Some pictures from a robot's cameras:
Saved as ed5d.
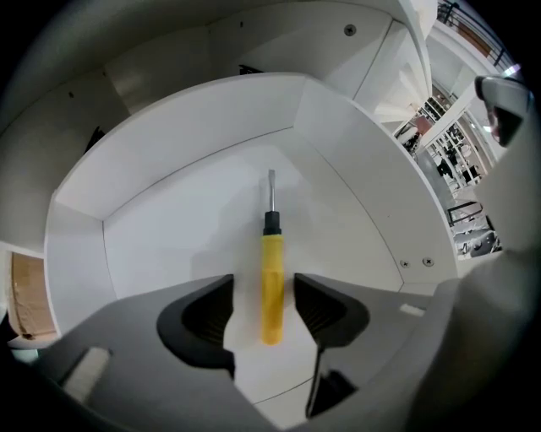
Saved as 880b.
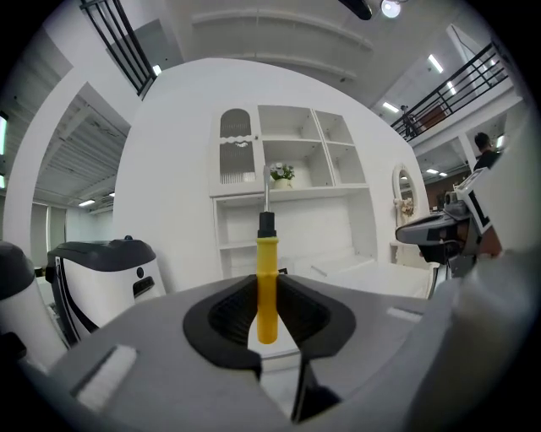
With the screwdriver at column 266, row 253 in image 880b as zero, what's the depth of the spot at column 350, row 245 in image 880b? The spot at column 350, row 245 in image 880b is farther by 0.810m.
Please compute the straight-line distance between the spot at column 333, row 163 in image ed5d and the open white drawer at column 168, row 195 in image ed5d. roughly 0.207m
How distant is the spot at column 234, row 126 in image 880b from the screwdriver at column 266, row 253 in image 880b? It comes to 0.798m.
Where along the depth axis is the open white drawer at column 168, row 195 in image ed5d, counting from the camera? Maybe 0.121m.
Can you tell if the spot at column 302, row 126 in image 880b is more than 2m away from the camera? no
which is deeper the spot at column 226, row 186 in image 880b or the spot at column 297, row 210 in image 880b The spot at column 297, row 210 in image 880b is further.
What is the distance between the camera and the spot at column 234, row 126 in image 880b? It's 0.654m away.
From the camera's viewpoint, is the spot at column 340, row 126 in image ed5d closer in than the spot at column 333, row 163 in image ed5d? yes
